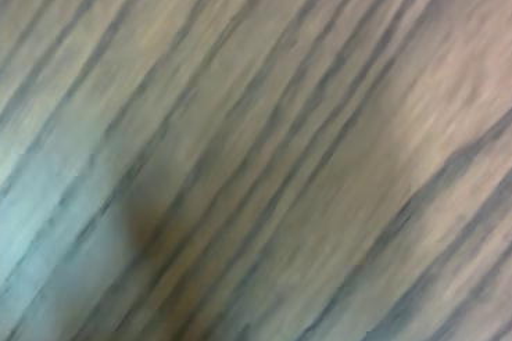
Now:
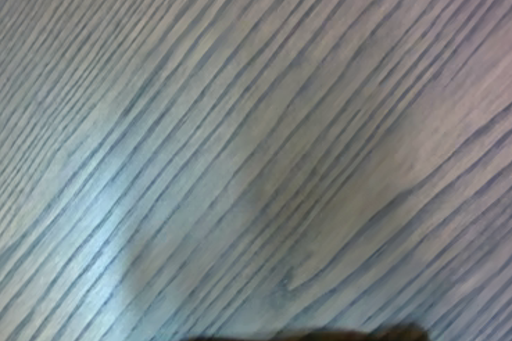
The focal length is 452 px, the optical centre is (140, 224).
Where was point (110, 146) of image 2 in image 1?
out of view
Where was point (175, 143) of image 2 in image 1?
out of view
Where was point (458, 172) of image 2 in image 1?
out of view
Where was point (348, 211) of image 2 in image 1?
[355, 195]
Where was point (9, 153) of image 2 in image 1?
out of view
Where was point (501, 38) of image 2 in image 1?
out of view
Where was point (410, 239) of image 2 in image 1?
[483, 245]
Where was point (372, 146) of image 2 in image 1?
[389, 55]
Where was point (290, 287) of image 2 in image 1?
out of view
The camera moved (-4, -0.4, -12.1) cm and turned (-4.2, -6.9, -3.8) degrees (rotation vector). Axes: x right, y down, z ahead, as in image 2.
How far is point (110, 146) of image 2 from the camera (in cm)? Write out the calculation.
Same point in image 1: out of view, so can't triangulate
Depth ≈ 22.8 cm
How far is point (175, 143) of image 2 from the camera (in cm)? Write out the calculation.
Same point in image 1: out of view, so can't triangulate
Depth ≈ 22.4 cm
